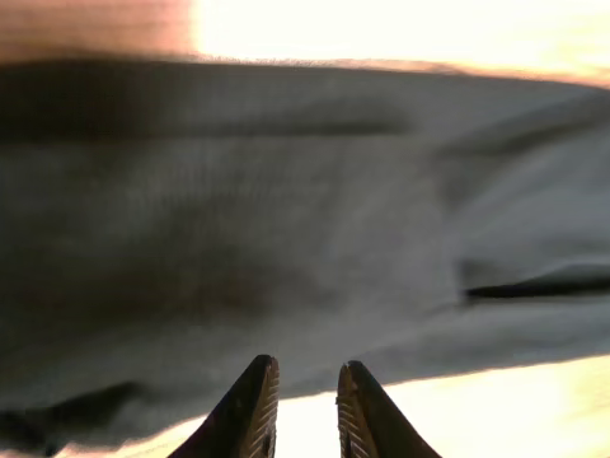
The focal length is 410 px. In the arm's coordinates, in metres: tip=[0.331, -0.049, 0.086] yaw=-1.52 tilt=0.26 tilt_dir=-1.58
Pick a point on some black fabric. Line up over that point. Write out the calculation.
Black fabric: at (178, 218)
Going straight down, the gripper lands at: (252, 209)
Offset right in the image ~ -0.031 m
Offset up in the image ~ -0.001 m
Image right, in the arm's axes = (cos(yaw), sin(yaw)) = (cos(-1.52), sin(-1.52)) = (0.051, -0.999)
Image up, in the arm's axes = (-sin(yaw), cos(yaw)) = (0.999, 0.051)
Move = offset right * image right + offset up * image up = -0.031 * (0.051, -0.999) + (-0.001) * (0.999, 0.051) = (-0.003, 0.031) m
Target = tip + move = (0.331, -0.049) + (-0.003, 0.031) = (0.328, -0.018) m
Distance to move = sqrt((-0.003)**2 + 0.031**2) = 0.031 m
Lined up already (within 0.02 m)? 0.031 >= 0.02, so no
